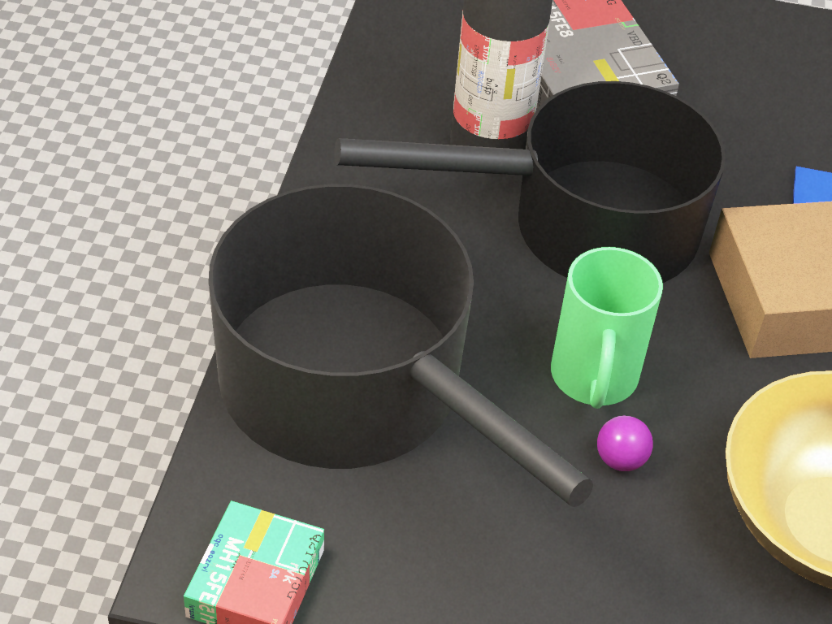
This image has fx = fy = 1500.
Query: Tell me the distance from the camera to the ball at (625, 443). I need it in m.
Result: 1.14 meters from the camera.
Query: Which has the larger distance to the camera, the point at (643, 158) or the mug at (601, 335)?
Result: The point at (643, 158), by depth.
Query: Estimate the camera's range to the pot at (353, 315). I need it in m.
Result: Roughly 1.26 meters.
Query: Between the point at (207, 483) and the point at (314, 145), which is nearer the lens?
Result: The point at (207, 483) is closer.
